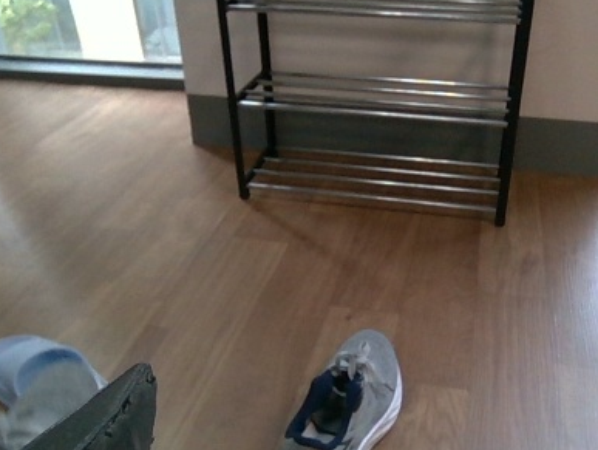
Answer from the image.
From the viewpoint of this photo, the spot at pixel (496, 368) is 77.8 cm away.
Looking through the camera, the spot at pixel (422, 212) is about 113.0 cm away.
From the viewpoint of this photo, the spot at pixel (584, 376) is 75.7 cm away.
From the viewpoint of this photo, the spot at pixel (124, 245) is 106.8 cm away.
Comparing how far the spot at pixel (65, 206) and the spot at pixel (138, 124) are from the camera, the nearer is the spot at pixel (65, 206).
